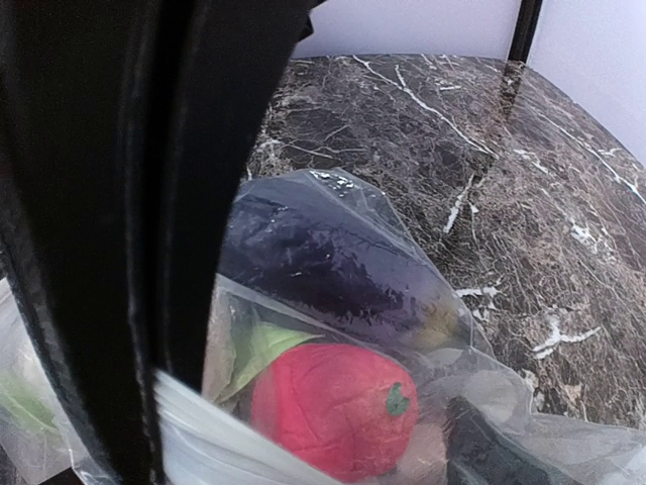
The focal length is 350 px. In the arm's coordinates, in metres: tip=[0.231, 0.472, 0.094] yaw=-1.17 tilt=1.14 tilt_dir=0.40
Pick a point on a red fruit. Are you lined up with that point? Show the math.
Red fruit: at (327, 403)
Going straight down, the gripper lands at: (314, 432)
Error right in the image ≈ 0.005 m
Error up in the image ≈ 0.011 m
Image right, in the arm's axes = (cos(yaw), sin(yaw)) = (cos(-1.17), sin(-1.17)) = (0.390, -0.921)
Image up, in the arm's axes = (-sin(yaw), cos(yaw)) = (0.921, 0.390)
Move = error right · image right + error up · image up = 0.005 · (0.390, -0.921) + 0.011 · (0.921, 0.390) = (0.012, 0.000) m
Target = tip + move = (0.231, 0.472) + (0.012, 0.000) = (0.243, 0.472) m
Distance to move = √(0.012² + 0.000²) = 0.012 m
Lined up (within 0.02 m)? 0.012 < 0.02, so yes
